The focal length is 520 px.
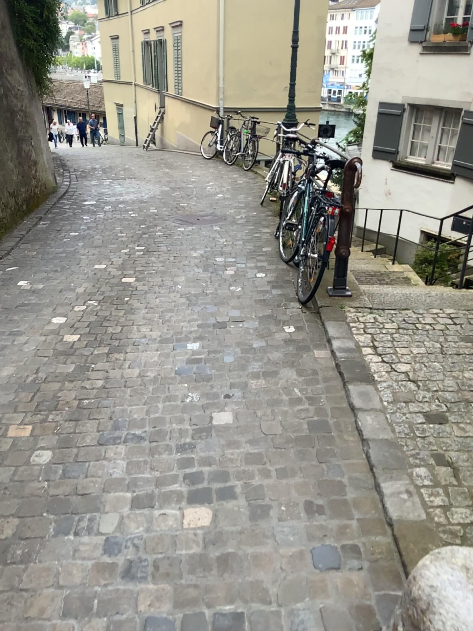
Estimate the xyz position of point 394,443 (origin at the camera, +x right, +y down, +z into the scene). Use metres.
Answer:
(0.67, 0.57, 2.20)

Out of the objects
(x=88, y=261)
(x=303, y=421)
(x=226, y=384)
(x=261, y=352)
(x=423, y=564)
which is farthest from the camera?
(x=88, y=261)

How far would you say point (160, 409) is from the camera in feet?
8.37

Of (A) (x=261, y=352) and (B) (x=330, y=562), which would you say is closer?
(B) (x=330, y=562)

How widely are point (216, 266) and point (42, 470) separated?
9.23 ft

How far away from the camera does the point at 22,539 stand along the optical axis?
1804 mm

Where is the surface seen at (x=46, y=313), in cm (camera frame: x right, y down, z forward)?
(-135, 3, 373)

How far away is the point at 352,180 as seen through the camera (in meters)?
3.45

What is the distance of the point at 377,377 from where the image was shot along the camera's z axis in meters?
2.70

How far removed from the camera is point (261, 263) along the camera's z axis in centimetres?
473

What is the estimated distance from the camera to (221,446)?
2266 mm

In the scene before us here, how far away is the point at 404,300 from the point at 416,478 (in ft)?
6.30

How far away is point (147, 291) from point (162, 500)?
7.67 ft

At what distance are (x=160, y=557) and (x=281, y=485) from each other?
1.76ft

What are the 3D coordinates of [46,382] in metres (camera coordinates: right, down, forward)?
(-1.02, 0.40, 2.81)

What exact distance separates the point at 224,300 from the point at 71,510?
7.11 feet

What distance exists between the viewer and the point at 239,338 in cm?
328

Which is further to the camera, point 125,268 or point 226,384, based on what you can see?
point 125,268

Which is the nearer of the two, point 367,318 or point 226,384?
point 226,384

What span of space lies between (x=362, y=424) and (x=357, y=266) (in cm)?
257

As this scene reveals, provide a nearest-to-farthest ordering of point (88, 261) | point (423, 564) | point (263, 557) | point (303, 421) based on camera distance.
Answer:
point (423, 564) < point (263, 557) < point (303, 421) < point (88, 261)

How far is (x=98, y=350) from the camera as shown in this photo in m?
3.16

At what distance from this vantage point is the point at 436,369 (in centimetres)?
275
